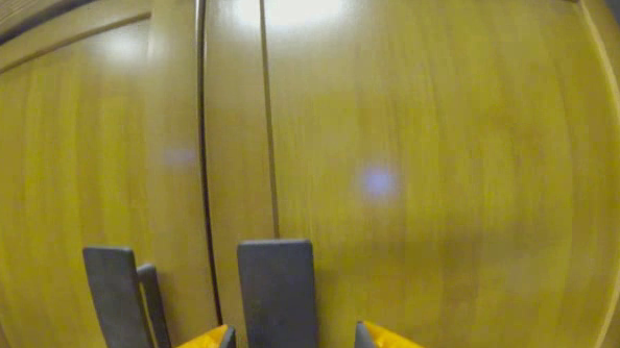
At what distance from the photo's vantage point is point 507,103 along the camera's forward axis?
0.15 metres

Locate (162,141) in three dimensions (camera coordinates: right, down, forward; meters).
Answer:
(-0.078, -0.021, 0.163)

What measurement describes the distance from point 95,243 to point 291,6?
19.1 centimetres

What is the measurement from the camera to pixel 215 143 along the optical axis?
0.16m

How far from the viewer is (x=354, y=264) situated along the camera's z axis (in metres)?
0.15

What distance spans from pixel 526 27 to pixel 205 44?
0.19 metres

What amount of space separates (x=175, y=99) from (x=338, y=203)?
10.5 centimetres

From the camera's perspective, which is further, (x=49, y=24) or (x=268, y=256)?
(x=49, y=24)

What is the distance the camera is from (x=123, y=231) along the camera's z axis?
16.3 cm

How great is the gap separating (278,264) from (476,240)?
0.10 meters

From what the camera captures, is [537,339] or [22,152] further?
[22,152]

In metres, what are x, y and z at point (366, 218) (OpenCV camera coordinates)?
(0.027, 0.023, 0.152)

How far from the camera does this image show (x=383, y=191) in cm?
15.2

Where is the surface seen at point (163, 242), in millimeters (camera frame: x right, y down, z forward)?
(-77, 40, 160)

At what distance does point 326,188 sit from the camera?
155 millimetres

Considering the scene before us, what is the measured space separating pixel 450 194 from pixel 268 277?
0.09m

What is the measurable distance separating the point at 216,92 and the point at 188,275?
10.9 cm

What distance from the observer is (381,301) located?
14.9 centimetres

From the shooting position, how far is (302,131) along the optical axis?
0.16 m

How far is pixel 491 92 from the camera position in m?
0.15
